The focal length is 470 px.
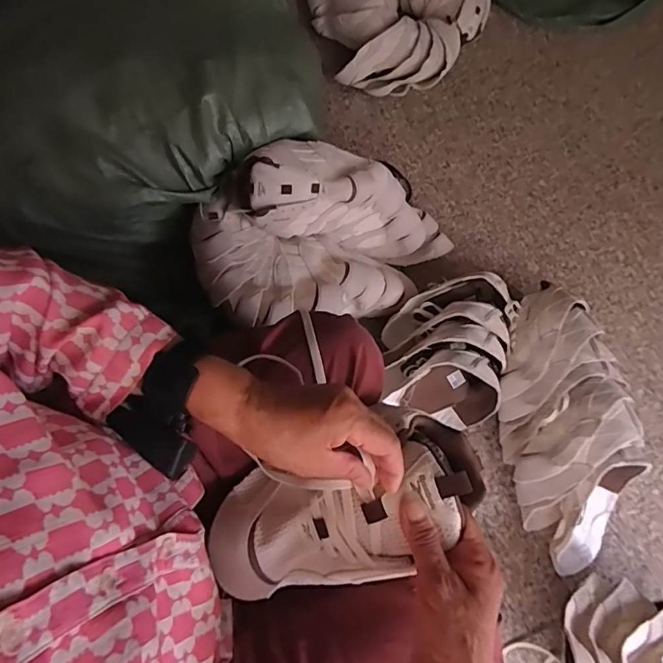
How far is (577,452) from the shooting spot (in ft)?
2.473

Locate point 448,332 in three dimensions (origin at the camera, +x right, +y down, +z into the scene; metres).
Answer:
(0.191, -0.004, 0.813)

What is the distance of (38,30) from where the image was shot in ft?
2.130

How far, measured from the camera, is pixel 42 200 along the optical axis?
63.9 centimetres

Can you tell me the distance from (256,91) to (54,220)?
1.218 feet

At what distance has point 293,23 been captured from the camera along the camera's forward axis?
81.2 centimetres

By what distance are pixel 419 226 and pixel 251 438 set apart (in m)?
0.676

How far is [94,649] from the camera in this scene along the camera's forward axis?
0.233 meters

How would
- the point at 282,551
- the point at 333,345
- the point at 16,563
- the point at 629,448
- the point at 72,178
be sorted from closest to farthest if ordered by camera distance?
the point at 16,563, the point at 282,551, the point at 333,345, the point at 72,178, the point at 629,448

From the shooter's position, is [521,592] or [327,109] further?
[327,109]

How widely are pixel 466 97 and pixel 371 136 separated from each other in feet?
0.836

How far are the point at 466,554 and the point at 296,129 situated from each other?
649mm

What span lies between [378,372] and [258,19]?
0.651 m

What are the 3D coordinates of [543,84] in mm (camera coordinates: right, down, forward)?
(497, -596, 1115)

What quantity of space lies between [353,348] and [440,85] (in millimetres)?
882

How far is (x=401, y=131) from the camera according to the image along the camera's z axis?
103.1 centimetres

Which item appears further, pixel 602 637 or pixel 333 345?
pixel 602 637

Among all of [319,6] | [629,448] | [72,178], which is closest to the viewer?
[72,178]

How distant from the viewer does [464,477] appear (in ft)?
1.220

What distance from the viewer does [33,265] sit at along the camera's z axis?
1.018 feet

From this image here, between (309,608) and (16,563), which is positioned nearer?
(16,563)

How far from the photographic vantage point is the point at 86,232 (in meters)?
0.707

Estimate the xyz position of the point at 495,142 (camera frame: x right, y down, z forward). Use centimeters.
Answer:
(36.2, -43.0, 105.1)
